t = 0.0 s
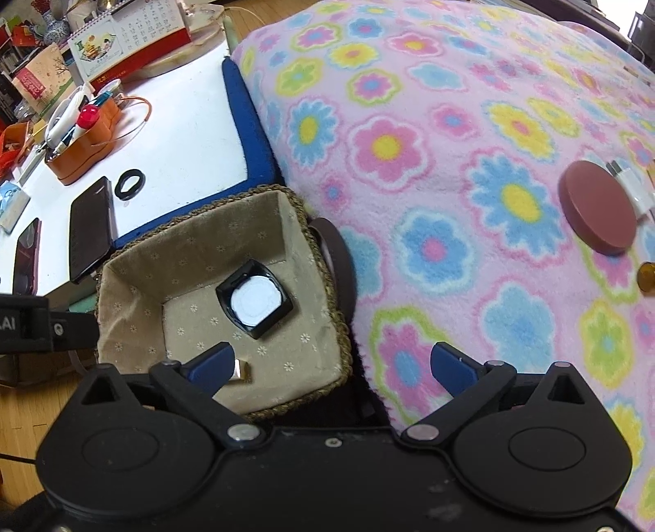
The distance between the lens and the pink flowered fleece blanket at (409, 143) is 0.200 meters.
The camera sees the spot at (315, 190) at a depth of 0.241 meters.
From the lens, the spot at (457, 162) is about 0.185 meters away.
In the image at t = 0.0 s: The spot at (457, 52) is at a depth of 0.243 meters.
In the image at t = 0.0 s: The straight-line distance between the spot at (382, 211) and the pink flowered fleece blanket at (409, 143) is 0.055 meters.
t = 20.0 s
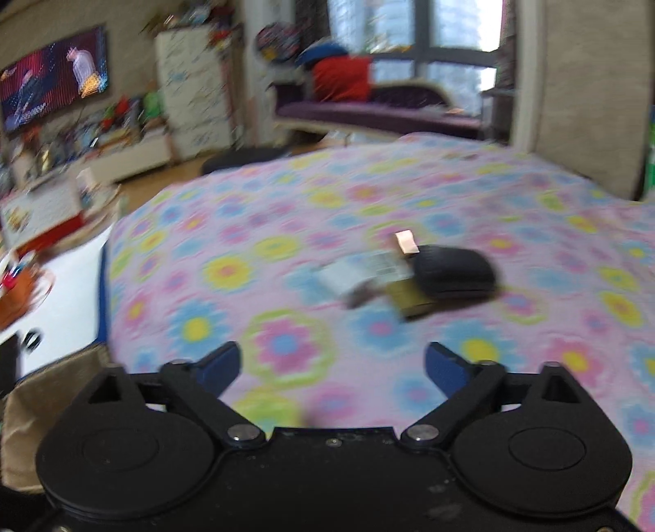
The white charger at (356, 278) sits 0.260 meters from the camera.
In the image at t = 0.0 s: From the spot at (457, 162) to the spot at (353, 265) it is 0.102 meters.
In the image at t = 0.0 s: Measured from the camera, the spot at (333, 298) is 0.221 meters away.
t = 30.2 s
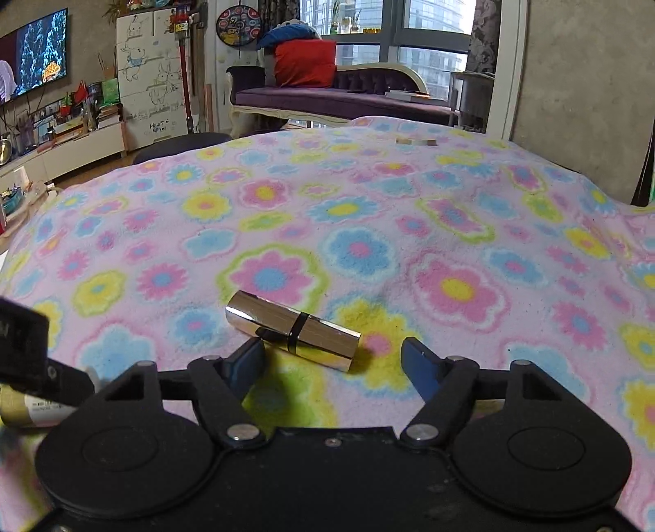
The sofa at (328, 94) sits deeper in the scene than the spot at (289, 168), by 0.933 meters.
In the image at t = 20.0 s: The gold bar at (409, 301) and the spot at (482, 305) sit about 0.069 meters from each other.
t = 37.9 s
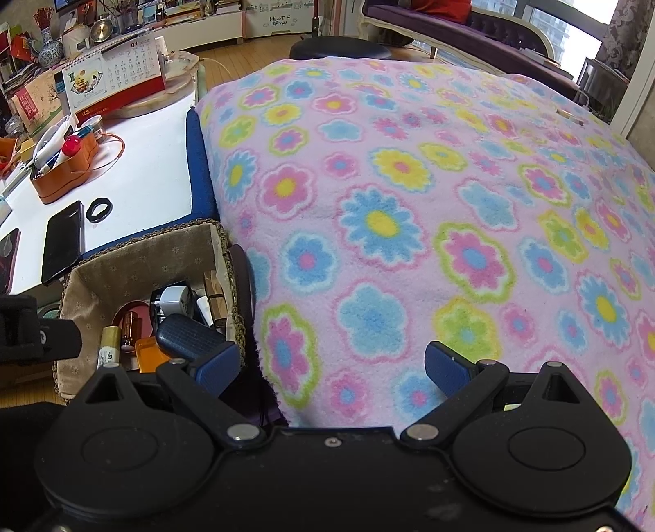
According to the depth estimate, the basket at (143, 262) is 0.322 meters from the camera.
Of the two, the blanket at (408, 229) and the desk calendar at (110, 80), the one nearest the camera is the blanket.
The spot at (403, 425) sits 0.170 meters from the camera.
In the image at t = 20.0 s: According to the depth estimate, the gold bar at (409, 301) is 0.237 meters from the camera.
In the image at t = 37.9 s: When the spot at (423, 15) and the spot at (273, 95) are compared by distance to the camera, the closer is the spot at (273, 95).
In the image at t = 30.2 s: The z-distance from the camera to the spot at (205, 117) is 2.040 meters.
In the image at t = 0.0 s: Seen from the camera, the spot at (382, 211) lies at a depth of 0.200 meters.
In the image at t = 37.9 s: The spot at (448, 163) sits 0.297 meters from the camera.
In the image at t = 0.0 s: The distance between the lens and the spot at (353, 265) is 0.213 meters.
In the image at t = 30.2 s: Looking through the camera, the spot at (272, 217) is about 0.271 meters away.
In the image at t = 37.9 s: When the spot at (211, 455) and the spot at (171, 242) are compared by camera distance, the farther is the spot at (171, 242).
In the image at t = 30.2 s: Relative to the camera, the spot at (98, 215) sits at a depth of 0.265 meters.
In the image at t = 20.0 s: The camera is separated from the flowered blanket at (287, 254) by 0.323 meters.
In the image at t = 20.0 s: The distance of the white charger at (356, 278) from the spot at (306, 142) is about 2.475 meters.
